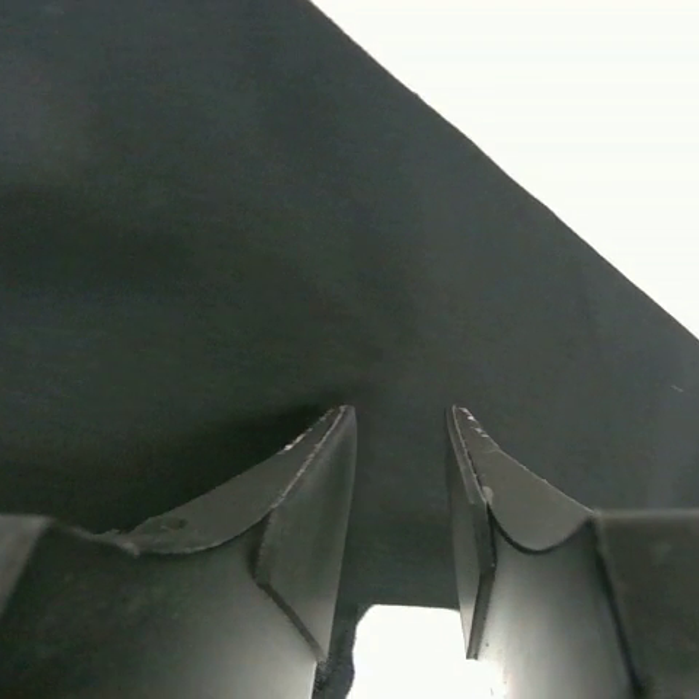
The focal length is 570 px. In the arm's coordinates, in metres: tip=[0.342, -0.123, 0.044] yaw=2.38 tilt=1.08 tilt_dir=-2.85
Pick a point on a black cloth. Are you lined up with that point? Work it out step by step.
Black cloth: pixel (229, 236)
Going straight down, the gripper lands at: (360, 416)
Offset right in the picture ≈ -0.039 m
Offset up in the picture ≈ 0.045 m
Picture right, in the arm's axes = (cos(yaw), sin(yaw)) = (cos(2.38), sin(2.38)) = (-0.724, 0.690)
Picture up, in the arm's axes = (-sin(yaw), cos(yaw)) = (-0.690, -0.724)
Move = offset right * picture right + offset up * picture up = -0.039 * (-0.724, 0.690) + 0.045 * (-0.690, -0.724) = (-0.003, -0.059) m
Goal = tip + move = (0.342, -0.123) + (-0.003, -0.059) = (0.339, -0.182) m
Length of the move = sqrt((-0.003)^2 + (-0.059)^2) = 0.059 m
Lined up (within 0.02 m)? 0.059 >= 0.02, so no
